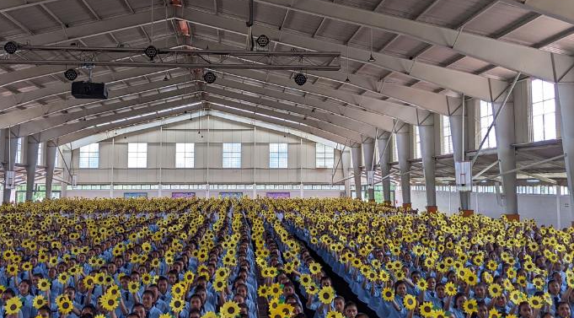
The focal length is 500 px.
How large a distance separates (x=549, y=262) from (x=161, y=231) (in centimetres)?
1281

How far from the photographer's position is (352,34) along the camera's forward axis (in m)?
22.0

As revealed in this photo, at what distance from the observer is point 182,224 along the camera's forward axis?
22863 mm

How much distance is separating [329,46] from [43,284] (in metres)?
17.0

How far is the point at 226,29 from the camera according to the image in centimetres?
2334

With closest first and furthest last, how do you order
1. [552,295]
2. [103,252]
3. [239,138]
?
[552,295]
[103,252]
[239,138]

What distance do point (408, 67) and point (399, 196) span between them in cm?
3738

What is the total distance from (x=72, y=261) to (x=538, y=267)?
11.3m

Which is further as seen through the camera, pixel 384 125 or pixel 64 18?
pixel 384 125

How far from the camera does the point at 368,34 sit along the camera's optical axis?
21580 millimetres

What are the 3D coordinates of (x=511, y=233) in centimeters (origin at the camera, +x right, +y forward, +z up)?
(817, 1825, -270)

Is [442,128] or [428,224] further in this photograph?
[442,128]

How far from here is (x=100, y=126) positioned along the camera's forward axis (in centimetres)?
5349

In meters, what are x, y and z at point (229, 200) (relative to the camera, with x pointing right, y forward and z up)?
(-5.52, 48.61, -3.98)

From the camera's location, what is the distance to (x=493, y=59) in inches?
718

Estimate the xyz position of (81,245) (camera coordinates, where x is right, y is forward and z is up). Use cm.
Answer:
(-657, 1615, -277)

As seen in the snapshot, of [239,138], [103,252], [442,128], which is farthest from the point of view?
[239,138]

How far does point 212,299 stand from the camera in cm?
1004

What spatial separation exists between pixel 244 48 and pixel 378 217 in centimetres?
1187

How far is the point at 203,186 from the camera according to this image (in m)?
60.3

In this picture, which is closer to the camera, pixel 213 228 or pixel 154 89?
pixel 213 228

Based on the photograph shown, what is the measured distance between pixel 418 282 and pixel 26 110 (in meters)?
36.0

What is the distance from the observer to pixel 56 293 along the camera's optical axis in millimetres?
11690
